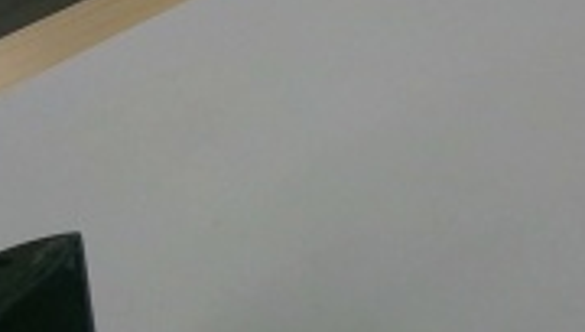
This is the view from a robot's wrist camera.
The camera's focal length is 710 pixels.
Operator: Estimate how far from the lens the spot at (459, 242) is.
Robot: 24.7 cm
Operator: Checking: how far is the spot at (329, 304) from my camera right now?
Robot: 23.9 cm
Operator: Depth check: which is nearer the camera, the spot at (547, 40) or the spot at (443, 249)?
Robot: The spot at (443, 249)
Operator: For this image, determine the depth of the spot at (479, 135).
Robot: 28.6 cm
Operator: What's the camera depth reading for the spot at (232, 118)?
Robot: 32.4 cm
Operator: Distance of the spot at (212, 222) from the lens?
Robot: 27.8 cm
Operator: Please compute the straight-line distance between the spot at (232, 118) and the spot at (212, 222).
Robot: 6.3 cm
